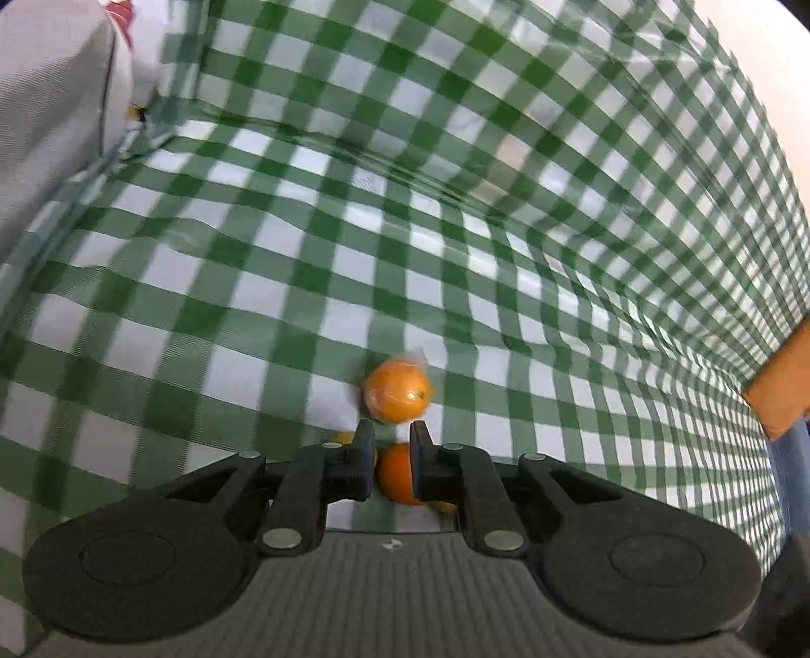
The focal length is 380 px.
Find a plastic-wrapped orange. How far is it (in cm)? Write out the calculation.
Pixel: (398, 392)
Edge pixels: (365, 402), (429, 379)
Apparent size = √((429 − 365)² + (402 − 379)²) = 68 px
Actual size ≈ 4.0 cm
Distance = focal length × actual size / apparent size = 380 × 4.0 / 68 = 22.4 cm
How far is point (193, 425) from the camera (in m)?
0.173
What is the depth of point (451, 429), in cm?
25.5
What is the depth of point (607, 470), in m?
0.303
